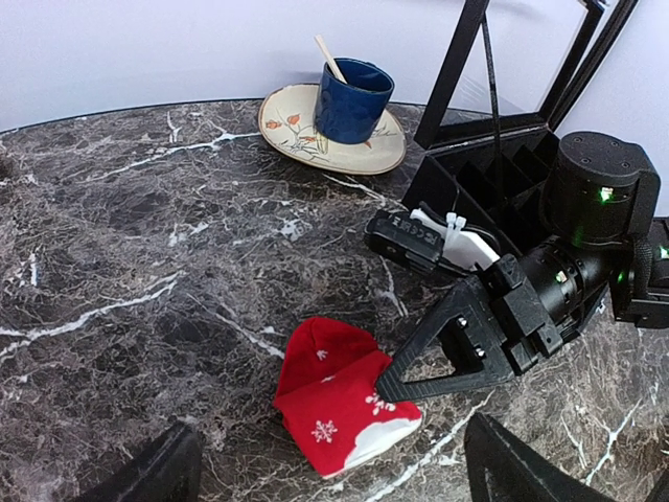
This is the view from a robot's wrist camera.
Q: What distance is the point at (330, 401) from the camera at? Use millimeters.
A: Depth: 206 millimeters.
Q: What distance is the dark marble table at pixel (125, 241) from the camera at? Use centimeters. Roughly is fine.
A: I'd say 31 centimeters.
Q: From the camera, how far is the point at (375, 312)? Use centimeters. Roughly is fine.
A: About 33 centimeters.
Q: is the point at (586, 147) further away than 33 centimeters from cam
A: no
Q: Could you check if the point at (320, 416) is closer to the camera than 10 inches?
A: yes
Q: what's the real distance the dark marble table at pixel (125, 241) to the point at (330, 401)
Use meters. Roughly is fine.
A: Approximately 0.24 meters.
